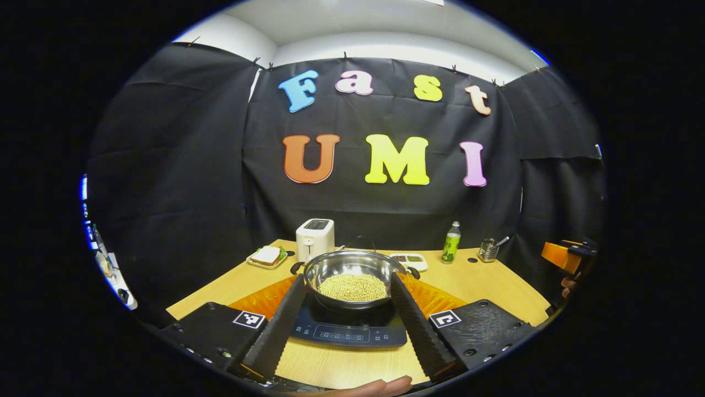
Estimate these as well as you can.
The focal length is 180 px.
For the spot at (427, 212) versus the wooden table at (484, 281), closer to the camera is the wooden table at (484, 281).
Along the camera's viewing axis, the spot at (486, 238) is 78.7 centimeters out.
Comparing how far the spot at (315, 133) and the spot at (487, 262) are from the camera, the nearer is the spot at (487, 262).
